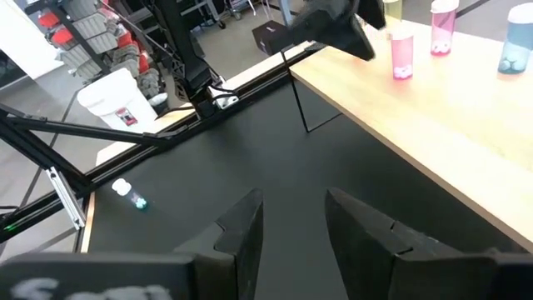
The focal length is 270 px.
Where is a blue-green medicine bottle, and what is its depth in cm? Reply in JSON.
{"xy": [121, 187], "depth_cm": 52.3}
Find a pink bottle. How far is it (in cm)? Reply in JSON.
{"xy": [441, 12], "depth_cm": 30.4}
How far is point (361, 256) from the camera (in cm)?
7.3
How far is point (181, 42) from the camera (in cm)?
55.2
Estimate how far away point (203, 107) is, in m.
0.67
